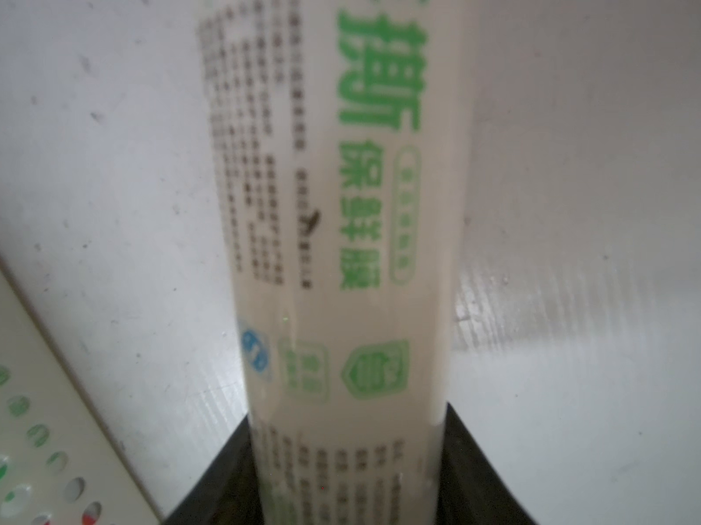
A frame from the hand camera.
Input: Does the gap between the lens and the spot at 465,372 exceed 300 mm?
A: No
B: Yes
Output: A
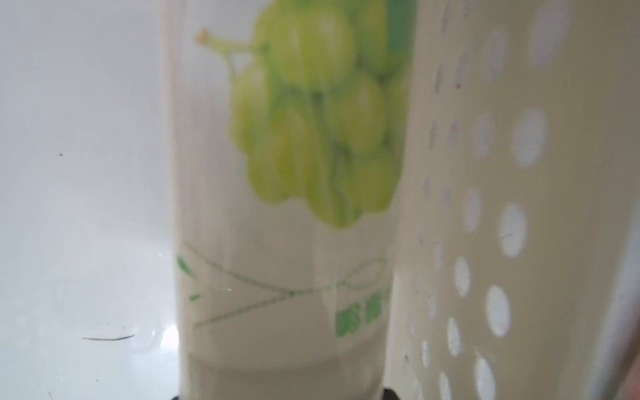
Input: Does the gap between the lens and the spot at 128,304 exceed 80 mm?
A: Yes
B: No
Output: A
